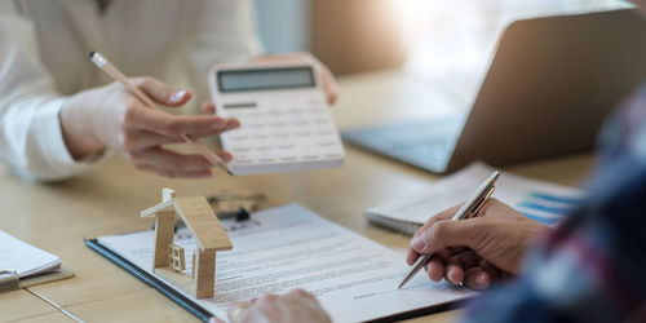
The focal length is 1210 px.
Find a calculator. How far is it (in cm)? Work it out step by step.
Position in the image: (275, 118)
Opposite edges: (211, 70), (340, 166)
Apparent span = √((340 − 211)² + (166 − 70)²) = 161 px
Actual span ≈ 16.3 cm
Depth = focal length × actual span / apparent span = 1210 × 16.3 / 161 = 122.5 cm
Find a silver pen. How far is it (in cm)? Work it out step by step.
Position in the image: (460, 215)
Opposite edges: (397, 288), (499, 172)
Apparent span = √((499 − 397)² + (288 − 172)²) = 154 px
Actual span ≈ 13.0 cm
Depth = focal length × actual span / apparent span = 1210 × 13.0 / 154 = 102.1 cm
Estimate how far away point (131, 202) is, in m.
1.227
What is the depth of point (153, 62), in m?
1.544
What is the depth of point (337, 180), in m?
1.320
